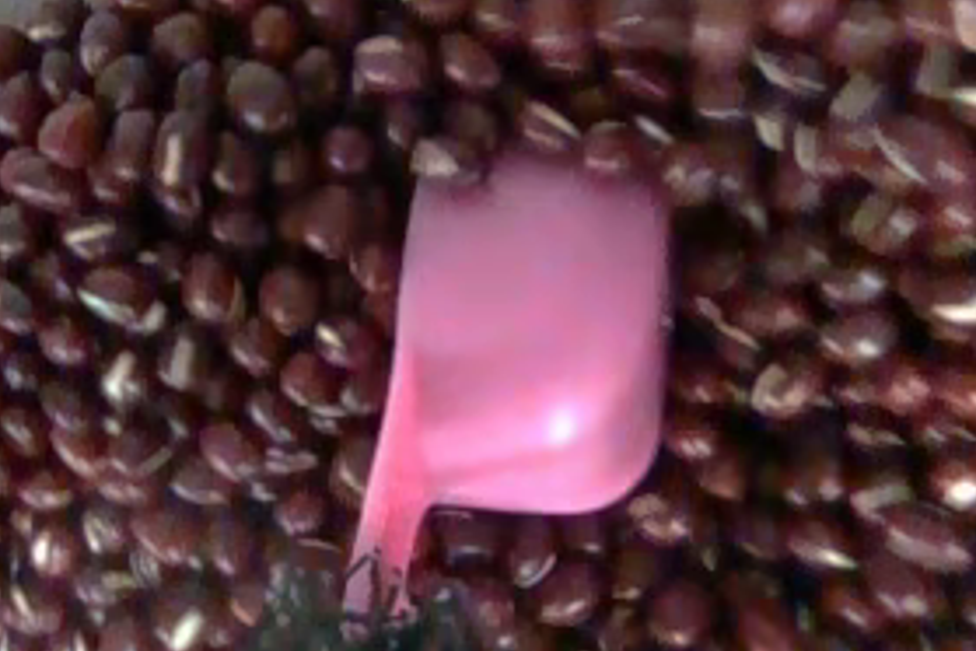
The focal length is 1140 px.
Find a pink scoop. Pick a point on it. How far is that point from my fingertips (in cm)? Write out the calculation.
Where the fingertips would meet: at (389, 635), depth: about 9.5 cm
Pink scoop: at (529, 313), depth: about 10.7 cm
Forward = object depth - fingertip depth = 10.7 - 9.5 = 1.2 cm
Right of the fingertips: about 1.3 cm
Down from the fingertips: about -2.6 cm
Distance = sqrt(forward^2 + right^2 + down^2) = sqrt(1.2^2 + 1.3^2 + (-2.6)^2) = 3.1 cm
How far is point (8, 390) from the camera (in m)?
0.128
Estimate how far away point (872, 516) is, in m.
0.103
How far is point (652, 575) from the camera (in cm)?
11.2
